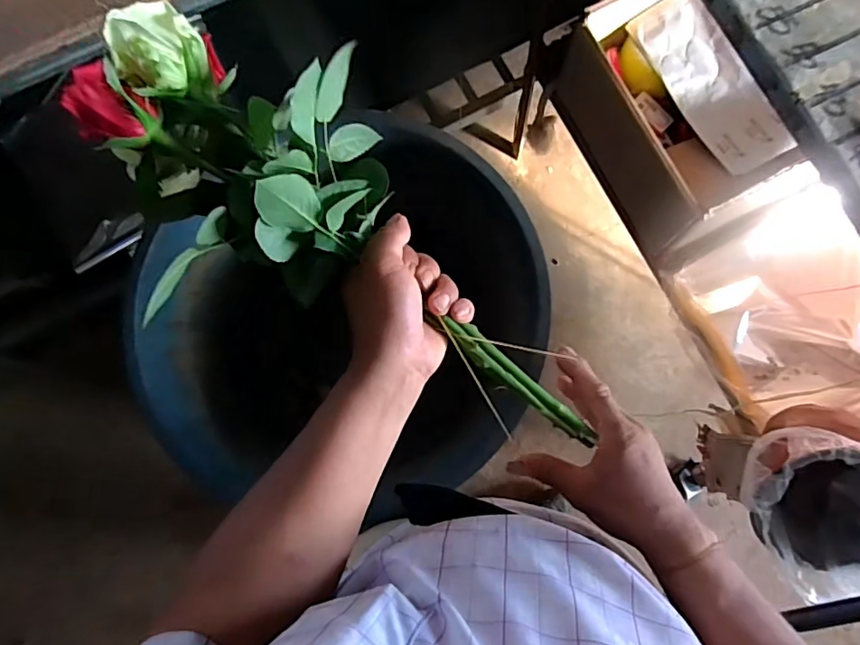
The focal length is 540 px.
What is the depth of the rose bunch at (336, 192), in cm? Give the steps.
Endpoints: (108, 14), (594, 443)
True size ≈ 45.0 cm
Size in the image = √((594 − 108)² + (443 − 14)²) = 648 px
Depth = focal length × true size ÷ size in the image = 540 × 45.0 ÷ 648 = 37.5 cm
